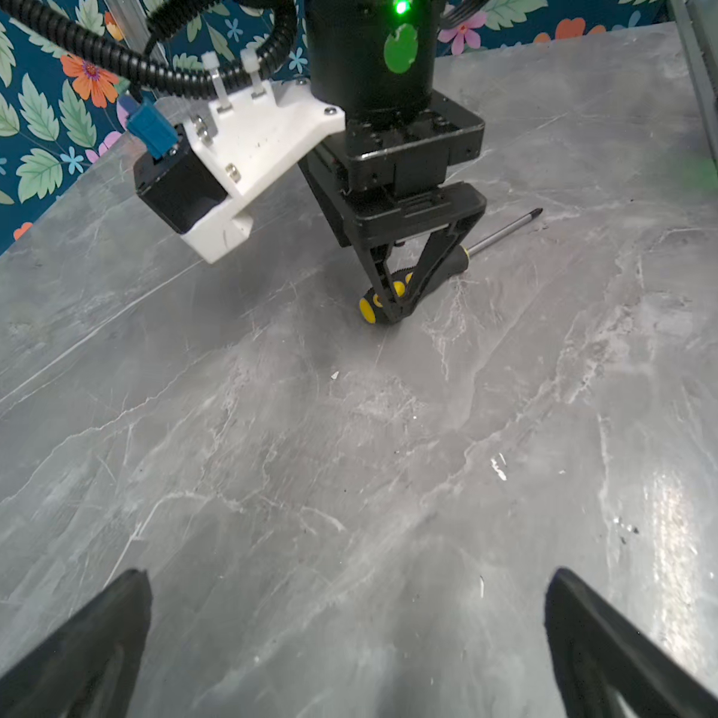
<question>Where's the screwdriver at (498, 235) relative to the claw, left or right?</question>
<answer>right</answer>
<question>How far ahead of your fingertips is the screwdriver at (498, 235), counting only the way the gripper faces in cm? Round it. Leave out the unit.</question>
<answer>25</answer>
